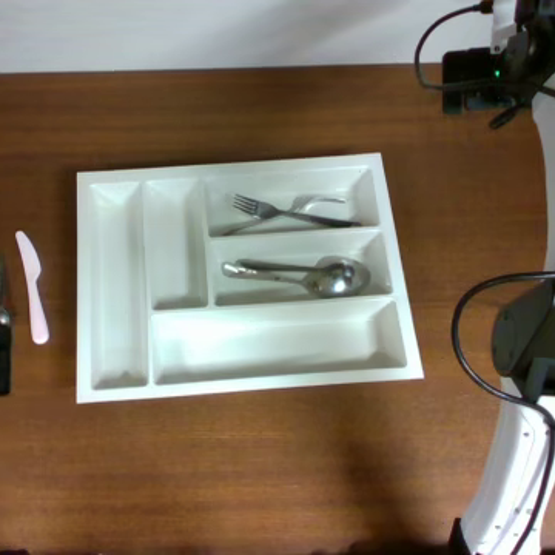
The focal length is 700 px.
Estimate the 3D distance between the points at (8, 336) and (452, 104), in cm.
54.6
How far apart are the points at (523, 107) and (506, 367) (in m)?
0.329
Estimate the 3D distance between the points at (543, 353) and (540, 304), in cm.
4.6
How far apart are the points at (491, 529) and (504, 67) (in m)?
0.448
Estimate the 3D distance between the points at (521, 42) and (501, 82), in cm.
11.6
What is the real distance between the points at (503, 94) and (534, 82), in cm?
13.5
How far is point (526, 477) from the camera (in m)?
0.625
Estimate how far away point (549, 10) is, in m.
0.634
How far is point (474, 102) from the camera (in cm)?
77.1
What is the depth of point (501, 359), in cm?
60.6
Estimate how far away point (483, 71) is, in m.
0.765
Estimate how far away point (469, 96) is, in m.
0.770
